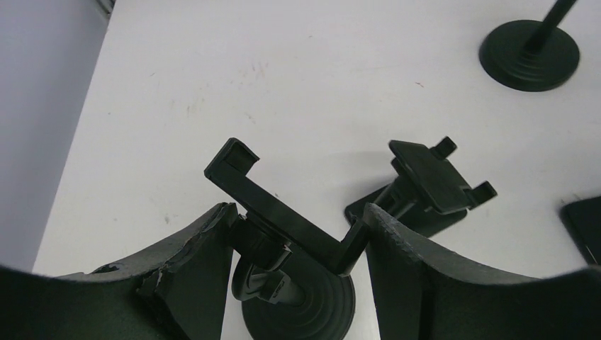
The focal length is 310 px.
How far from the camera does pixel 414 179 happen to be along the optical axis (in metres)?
0.23

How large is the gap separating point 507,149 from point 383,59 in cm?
20.0

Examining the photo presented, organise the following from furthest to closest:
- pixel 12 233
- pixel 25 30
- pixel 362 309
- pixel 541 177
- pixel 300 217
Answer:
pixel 25 30 → pixel 12 233 → pixel 541 177 → pixel 362 309 → pixel 300 217

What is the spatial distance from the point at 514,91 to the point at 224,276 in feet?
1.39

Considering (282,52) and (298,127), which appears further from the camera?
(282,52)

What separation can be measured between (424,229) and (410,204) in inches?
3.38

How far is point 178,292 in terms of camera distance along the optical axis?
0.254ft

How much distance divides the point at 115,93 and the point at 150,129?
108 millimetres

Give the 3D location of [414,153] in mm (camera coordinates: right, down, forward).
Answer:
(92, -16, 255)

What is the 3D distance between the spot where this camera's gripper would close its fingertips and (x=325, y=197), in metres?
0.21

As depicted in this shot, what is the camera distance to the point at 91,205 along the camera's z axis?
0.39 metres

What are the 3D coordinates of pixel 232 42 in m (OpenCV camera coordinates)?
(-0.117, -0.212, 0.495)

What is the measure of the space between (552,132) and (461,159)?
11.2cm

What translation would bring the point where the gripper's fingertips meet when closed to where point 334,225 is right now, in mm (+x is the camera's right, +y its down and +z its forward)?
(35, 40, 190)

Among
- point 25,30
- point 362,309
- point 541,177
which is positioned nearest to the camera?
point 362,309

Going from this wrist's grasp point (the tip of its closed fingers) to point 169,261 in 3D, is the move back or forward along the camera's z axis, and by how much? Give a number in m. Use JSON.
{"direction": "back", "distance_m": 0.072}

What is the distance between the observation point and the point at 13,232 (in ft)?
1.22

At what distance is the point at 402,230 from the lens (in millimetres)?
105

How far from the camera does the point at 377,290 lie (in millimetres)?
121

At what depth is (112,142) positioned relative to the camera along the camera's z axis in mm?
434

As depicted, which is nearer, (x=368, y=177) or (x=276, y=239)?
(x=276, y=239)

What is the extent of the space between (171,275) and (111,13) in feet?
2.26

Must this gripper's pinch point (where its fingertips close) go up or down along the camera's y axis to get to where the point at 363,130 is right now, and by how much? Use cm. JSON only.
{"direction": "up", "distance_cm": 7.2}

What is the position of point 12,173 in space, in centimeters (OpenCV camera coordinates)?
(-36.6, 0.0, 38.0)

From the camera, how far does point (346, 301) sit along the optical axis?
30.0 centimetres

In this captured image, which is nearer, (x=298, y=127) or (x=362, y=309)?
(x=362, y=309)

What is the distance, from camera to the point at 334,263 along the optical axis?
0.12 meters
